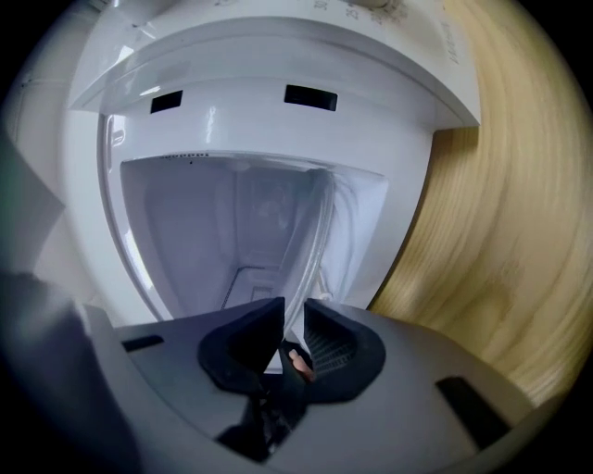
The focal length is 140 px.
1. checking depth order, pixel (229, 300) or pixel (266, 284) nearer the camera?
pixel (229, 300)
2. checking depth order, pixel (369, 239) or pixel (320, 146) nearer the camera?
pixel (320, 146)
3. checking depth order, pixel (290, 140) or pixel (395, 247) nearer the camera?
pixel (290, 140)
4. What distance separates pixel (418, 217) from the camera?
around 88 mm
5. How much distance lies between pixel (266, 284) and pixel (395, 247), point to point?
around 348 mm
